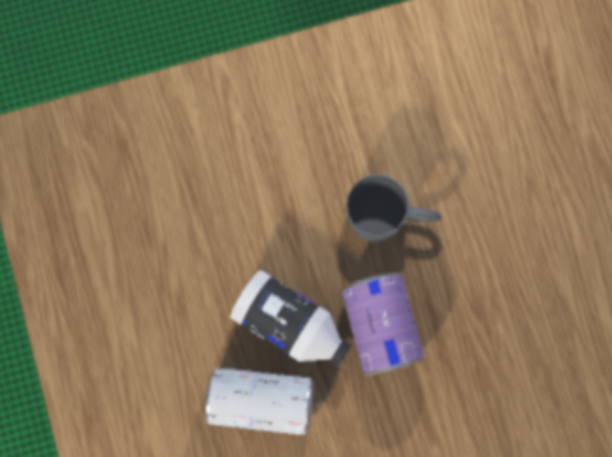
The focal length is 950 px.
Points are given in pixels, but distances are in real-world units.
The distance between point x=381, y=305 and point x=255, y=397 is 18.0 centimeters.
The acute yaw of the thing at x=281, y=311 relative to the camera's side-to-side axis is 32 deg.
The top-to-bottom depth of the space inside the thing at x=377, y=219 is 5.9 centimeters.
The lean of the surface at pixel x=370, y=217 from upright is 90 deg.
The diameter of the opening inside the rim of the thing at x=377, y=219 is 7.2 centimeters.
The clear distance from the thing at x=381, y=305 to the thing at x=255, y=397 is 5.9 centimeters.
